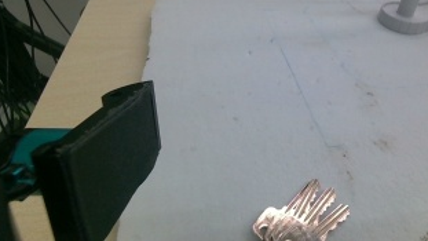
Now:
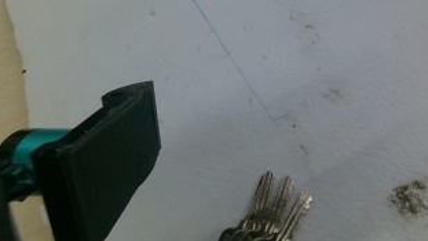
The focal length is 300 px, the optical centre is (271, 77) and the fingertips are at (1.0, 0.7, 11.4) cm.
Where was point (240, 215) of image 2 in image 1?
[284, 204]
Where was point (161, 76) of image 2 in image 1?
[245, 91]
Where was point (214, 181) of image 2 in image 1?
[267, 172]
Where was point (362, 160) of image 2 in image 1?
[400, 200]
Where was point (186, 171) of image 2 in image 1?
[246, 158]
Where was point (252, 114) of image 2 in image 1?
[311, 137]
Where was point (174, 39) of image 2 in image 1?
[261, 71]
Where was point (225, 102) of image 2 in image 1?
[290, 122]
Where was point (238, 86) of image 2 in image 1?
[304, 115]
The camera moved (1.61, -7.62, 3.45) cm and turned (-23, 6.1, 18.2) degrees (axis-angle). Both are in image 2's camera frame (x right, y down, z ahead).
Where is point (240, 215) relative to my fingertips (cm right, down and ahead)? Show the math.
Same point in image 1: (284, 204)
Lens distortion: small
With the camera's turn undone = (284, 204) rotated by (23, -6.1, -18.2) degrees = (270, 74)
Shift in y = 74 - 215 = -141 px
Pixels from centre = 74 - 77 = -3 px
Depth = (focal length * move down - pixels from centre * move ahead) / shift = (300 * (-7.62) - (-3) * 3.45) / (-141) = (-2286 - (-10.35)) / (-141) = -2275.65 / (-141) = 16.1 cm
Right of the camera = (x - centre x) * depth / focal length = (240 - 271) * 16.1 / 300 = -1.7 cm
Down from the camera = (y - centre y) * depth / focal length = (215 - 77) * 16.1 / 300 = 7.4 cm
From the fingertips = (right, down, depth) - fingertips = (-1.7, 7.4, 16.1) - (1.0, 0.7, 11.4) = (-2.7, 6.7, 4.7) cm
Between the fingers? no
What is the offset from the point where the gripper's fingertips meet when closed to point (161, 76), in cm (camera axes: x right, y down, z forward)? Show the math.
Same point in image 1: (245, 91)
Lens distortion: small
With the camera's turn undone = (245, 91) rotated by (23, -6.1, -18.2) degrees = (196, -19)
Shift in y = -19 - 76 = -95 px
Pixels from centre = -19 - 77 = -96 px
Depth = (focal length * move down - pixels from centre * move ahead) / shift = (300 * (-7.62) - (-96) * 3.45) / (-95) = (-2286 - (-331.2)) / (-95) = -1954.8 / (-95) = 20.6 cm
Right of the camera = (x - centre x) * depth / focal length = (161 - 271) * 20.6 / 300 = -7.6 cm
Down from the camera = (y - centre y) * depth / focal length = (76 - 77) * 20.6 / 300 = -0.1 cm
From the fingertips = (right, down, depth) - fingertips = (-7.6, -0.1, 20.6) - (1.0, 0.7, 11.4) = (-8.6, -0.8, 9.2) cm
Between the fingers? no
